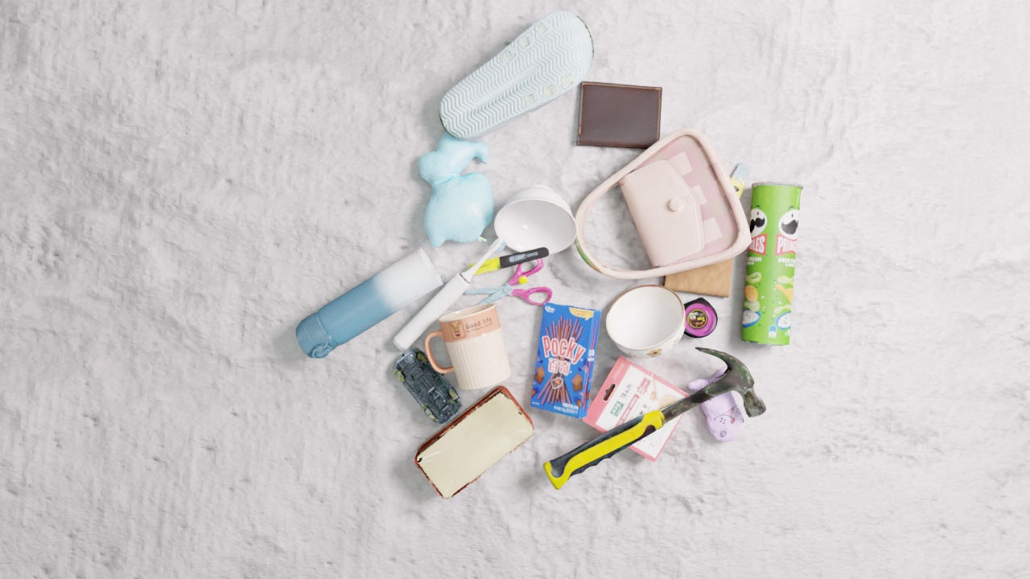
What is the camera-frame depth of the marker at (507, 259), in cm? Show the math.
Edge pixels: (474, 272), (549, 253)
Actual size across the view ≈ 11.3 cm
Size in the image = √((549 − 474)² + (272 − 253)²) = 77 px
Focal length ≈ 740 px
Depth = focal length × actual size / size in the image = 740 × 11.3 / 77 = 108.6 cm
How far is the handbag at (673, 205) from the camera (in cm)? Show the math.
Edge pixels: (579, 254), (730, 178)
Actual size across the view ≈ 24.2 cm
Size in the image = √((730 − 579)² + (254 − 178)²) = 169 px
Depth = focal length × actual size / size in the image = 740 × 24.2 / 169 = 106.0 cm
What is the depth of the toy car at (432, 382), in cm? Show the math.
Edge pixels: (403, 353), (453, 416)
Actual size across the view ≈ 11.9 cm
Size in the image = √((453 − 403)² + (416 − 353)²) = 80 px
Depth = focal length × actual size / size in the image = 740 × 11.9 / 80 = 110.1 cm
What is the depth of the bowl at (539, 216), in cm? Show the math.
Edge pixels: (493, 221), (575, 220)
Actual size across the view ≈ 11.7 cm
Size in the image = √((575 − 493)² + (221 − 220)²) = 82 px
Depth = focal length × actual size / size in the image = 740 × 11.7 / 82 = 105.6 cm
